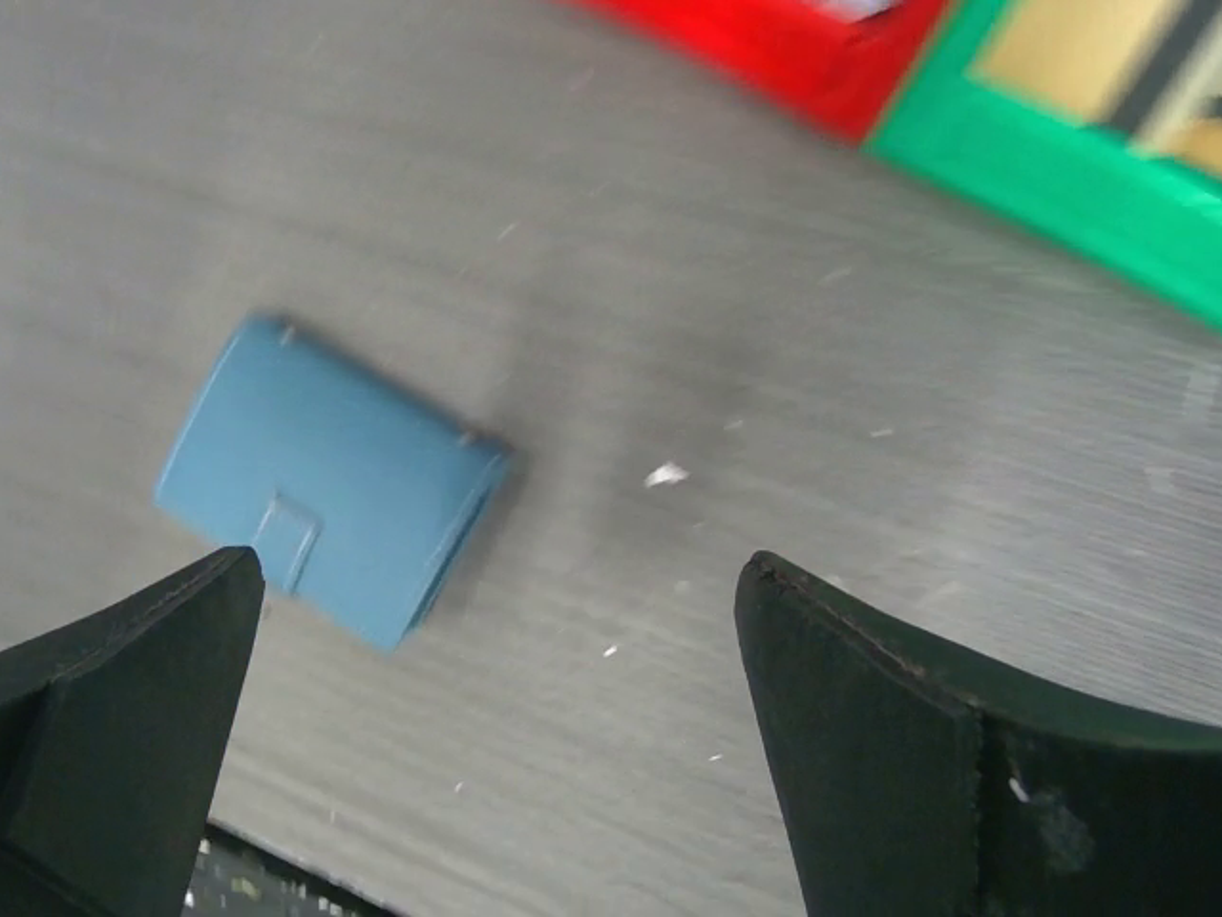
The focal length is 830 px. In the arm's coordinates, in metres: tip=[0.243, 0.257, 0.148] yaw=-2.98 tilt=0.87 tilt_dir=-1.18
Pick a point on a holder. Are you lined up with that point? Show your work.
Holder: pixel (335, 476)
Going straight down, the gripper lands at: (599, 508)
Gap right in the picture ≈ -0.084 m
Gap up in the picture ≈ 0.011 m
Picture right, in the arm's axes = (cos(yaw), sin(yaw)) = (cos(-2.98), sin(-2.98)) = (-0.987, -0.161)
Picture up, in the arm's axes = (-sin(yaw), cos(yaw)) = (0.161, -0.987)
Move = gap right · picture right + gap up · picture up = -0.084 · (-0.987, -0.161) + 0.011 · (0.161, -0.987) = (0.085, 0.003) m
Target = tip + move = (0.243, 0.257) + (0.085, 0.003) = (0.328, 0.260) m
Length of the move = √(0.085² + 0.003²) = 0.085 m
Lined up (within 0.02 m)? 0.085 ≥ 0.02, so no
